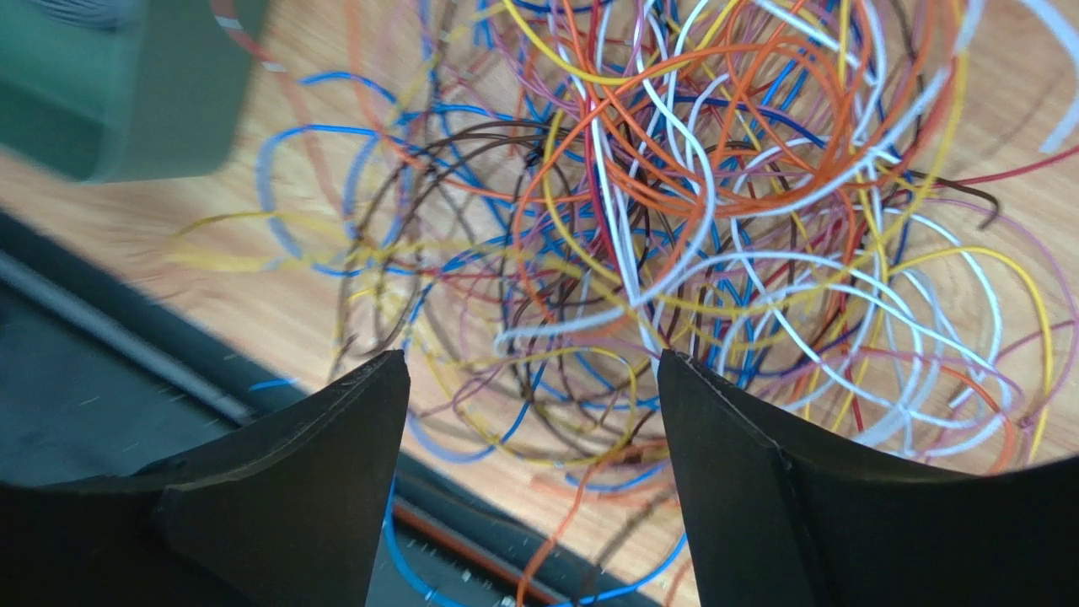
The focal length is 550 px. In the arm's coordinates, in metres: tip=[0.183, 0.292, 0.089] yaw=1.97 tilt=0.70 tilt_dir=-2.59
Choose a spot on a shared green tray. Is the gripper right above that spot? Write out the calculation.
Shared green tray: pixel (121, 98)
Where the gripper would land: (556, 311)
Gap right in the image ~ -0.127 m
Gap up in the image ~ 0.076 m
Image right, in the arm's axes = (cos(yaw), sin(yaw)) = (cos(1.97), sin(1.97)) = (-0.389, 0.921)
Image up, in the arm's axes = (-sin(yaw), cos(yaw)) = (-0.921, -0.389)
Move = gap right * image right + gap up * image up = -0.127 * (-0.389, 0.921) + 0.076 * (-0.921, -0.389) = (-0.021, -0.147) m
New position = tip + move = (0.183, 0.292) + (-0.021, -0.147) = (0.162, 0.145) m
Length of the move = sqrt((-0.021)**2 + (-0.147)**2) = 0.148 m
Lined up (within 0.02 m)? 0.148 >= 0.02, so no
